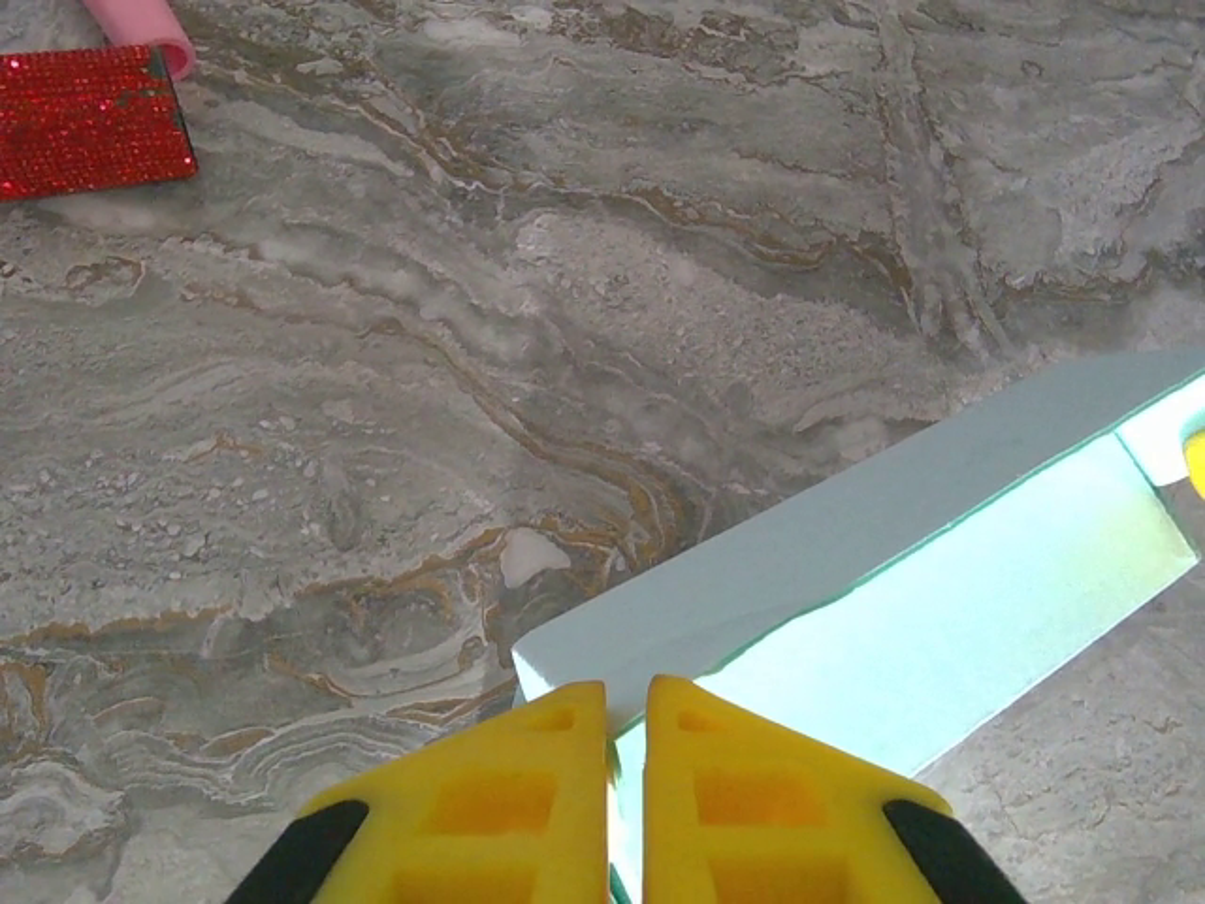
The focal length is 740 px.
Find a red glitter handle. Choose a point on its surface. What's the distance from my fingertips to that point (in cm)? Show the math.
Where the fingertips would meet: at (622, 731), depth ≈ 9.3 cm
Red glitter handle: at (89, 117), depth ≈ 21.3 cm
Forward = object depth - fingertip depth = 21.3 - 9.3 = 12.0 cm
Right of the fingertips ≈ -15.4 cm
Down from the fingertips ≈ -13.3 cm
Distance = sqrt(forward^2 + right^2 + down^2) = sqrt(12.0^2 + (-15.4)^2 + (-13.3)^2) = 23.6 cm
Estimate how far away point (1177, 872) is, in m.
0.25
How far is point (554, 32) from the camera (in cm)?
31.5
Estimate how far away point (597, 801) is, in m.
0.06
